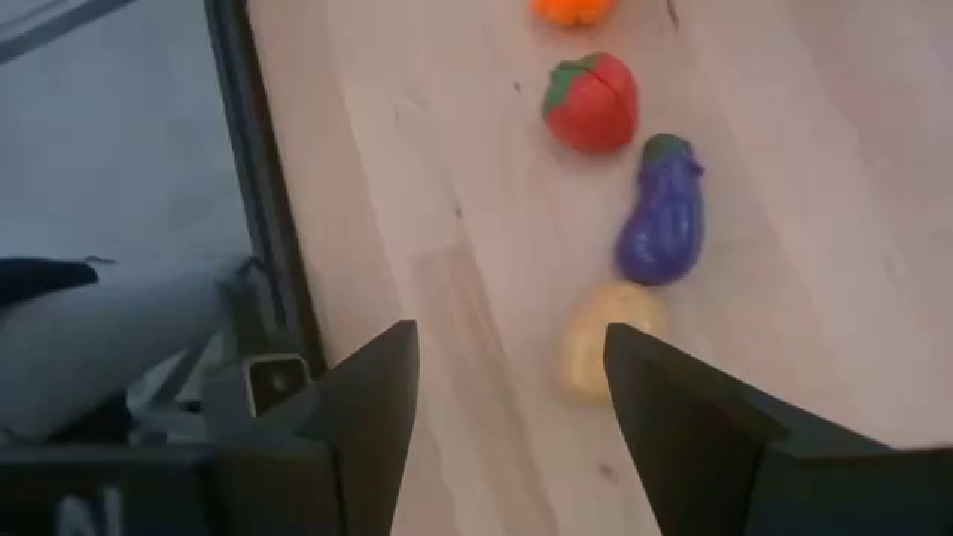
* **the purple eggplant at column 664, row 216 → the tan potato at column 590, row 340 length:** 6.1cm.
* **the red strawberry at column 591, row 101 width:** 4.2cm.
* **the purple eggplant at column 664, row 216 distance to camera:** 20.3cm.
